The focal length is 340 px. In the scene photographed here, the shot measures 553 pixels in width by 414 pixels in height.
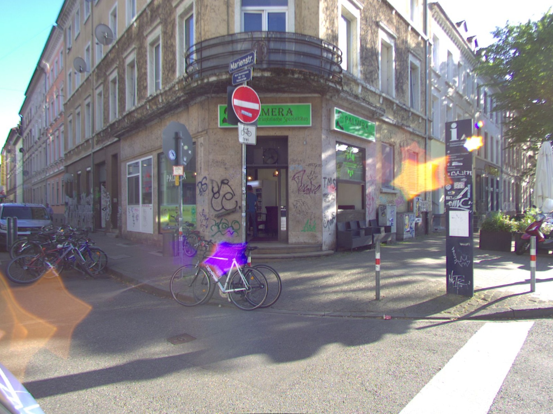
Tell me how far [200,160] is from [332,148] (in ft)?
12.2

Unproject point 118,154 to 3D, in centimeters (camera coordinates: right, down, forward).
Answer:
(-714, -233, 1565)

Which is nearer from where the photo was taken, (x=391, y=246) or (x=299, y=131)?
(x=299, y=131)

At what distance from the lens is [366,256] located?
9.15 metres

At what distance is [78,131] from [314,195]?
64.4ft

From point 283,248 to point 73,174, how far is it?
791 inches

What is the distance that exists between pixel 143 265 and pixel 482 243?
11.8m

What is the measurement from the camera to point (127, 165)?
14.5 meters

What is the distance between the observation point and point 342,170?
467 inches

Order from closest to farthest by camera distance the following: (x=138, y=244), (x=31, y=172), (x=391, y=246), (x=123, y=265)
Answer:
(x=123, y=265)
(x=391, y=246)
(x=138, y=244)
(x=31, y=172)

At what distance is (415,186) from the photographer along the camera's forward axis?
15034 mm

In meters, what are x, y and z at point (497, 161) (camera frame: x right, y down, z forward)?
(18.61, -3.75, 28.93)

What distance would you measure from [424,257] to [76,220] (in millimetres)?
21404

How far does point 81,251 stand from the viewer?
865 centimetres

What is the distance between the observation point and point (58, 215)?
26.9 meters

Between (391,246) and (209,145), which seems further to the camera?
(391,246)

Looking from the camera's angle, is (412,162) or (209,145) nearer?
(209,145)

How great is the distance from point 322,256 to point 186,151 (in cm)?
419

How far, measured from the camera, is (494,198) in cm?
2734

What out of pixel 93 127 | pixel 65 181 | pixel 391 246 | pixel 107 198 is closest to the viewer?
pixel 391 246

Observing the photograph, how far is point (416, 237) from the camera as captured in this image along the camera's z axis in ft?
46.5

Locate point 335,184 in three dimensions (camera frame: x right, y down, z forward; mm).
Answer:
(1669, -618, 9767)

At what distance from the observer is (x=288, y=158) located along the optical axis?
9.66m
